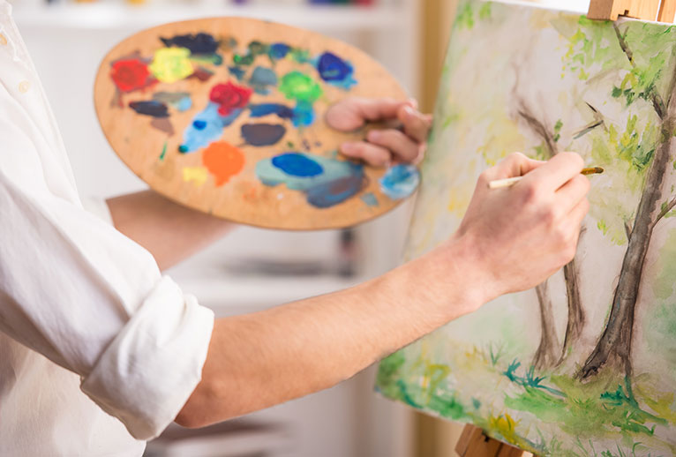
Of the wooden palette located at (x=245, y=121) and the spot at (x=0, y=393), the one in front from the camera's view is the spot at (x=0, y=393).
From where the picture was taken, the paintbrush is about 79 cm away.
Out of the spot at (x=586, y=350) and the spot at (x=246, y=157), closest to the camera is the spot at (x=586, y=350).
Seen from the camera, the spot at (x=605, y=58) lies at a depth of 85 cm.
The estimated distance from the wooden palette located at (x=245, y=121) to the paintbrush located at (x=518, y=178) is 35 cm.
